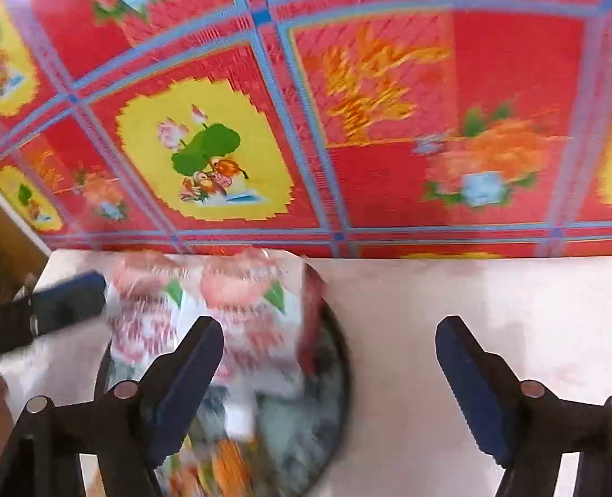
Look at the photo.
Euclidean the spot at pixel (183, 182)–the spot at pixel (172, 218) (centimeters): 5.1
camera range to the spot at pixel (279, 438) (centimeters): 15.9
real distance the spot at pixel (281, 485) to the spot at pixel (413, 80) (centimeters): 20.6
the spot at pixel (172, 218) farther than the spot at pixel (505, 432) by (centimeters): 20.0
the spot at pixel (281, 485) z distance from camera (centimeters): 14.6
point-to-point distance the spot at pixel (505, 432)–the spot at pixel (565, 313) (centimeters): 13.6
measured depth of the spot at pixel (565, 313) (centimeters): 15.0
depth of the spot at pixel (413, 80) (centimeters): 12.9
